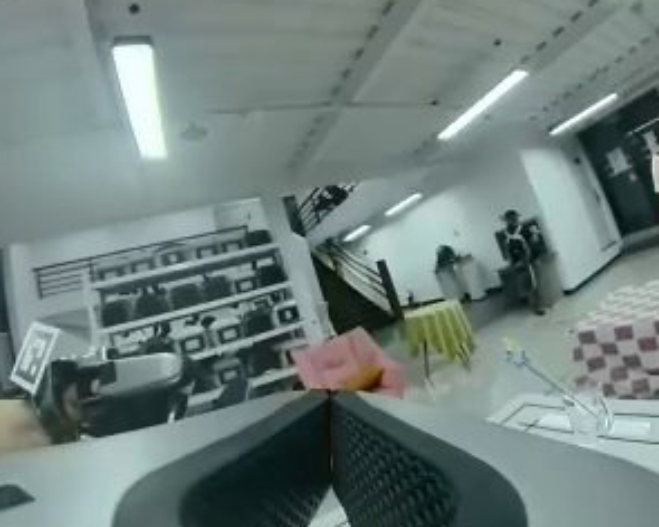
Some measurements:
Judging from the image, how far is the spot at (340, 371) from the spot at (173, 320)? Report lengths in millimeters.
around 1766 millimeters
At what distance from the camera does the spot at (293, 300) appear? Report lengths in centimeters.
around 374.3 centimeters
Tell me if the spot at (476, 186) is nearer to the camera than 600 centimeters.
yes
